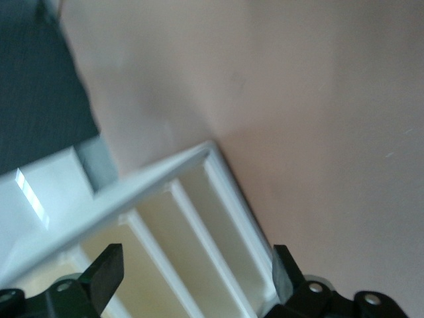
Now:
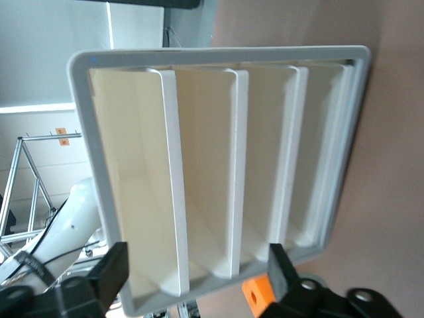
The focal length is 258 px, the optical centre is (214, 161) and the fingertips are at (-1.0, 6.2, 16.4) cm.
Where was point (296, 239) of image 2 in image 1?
[261, 292]
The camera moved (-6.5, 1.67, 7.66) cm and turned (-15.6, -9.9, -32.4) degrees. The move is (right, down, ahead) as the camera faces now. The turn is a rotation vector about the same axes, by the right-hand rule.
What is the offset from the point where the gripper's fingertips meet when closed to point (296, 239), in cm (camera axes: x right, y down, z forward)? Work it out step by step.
Same point in image 1: (261, 292)
Lens distortion: small
Without the rotation = (261, 292) rotated by (15.6, 9.9, 32.4) degrees = (245, 233)
Parallax in x = 245 - 296 = -51 px
Pixels from centre = 245 - 214 = 31 px
Depth = (focal length * move right - pixels from centre * move ahead) / parallax = (258 * (-6.5) - 31 * 7.66) / (-51) = (-1677 - 237.46) / (-51) = -1914.46 / (-51) = 37.5 cm
Right of the camera ~ 12.1 cm
Down from the camera ~ 11.4 cm
Offset = (right, down, depth) - fingertips = (12.1, 11.4, 37.5) - (-1.0, 6.2, 16.4) = (13.1, 5.2, 21.1) cm
Would the fingertips close on that exact spot? no
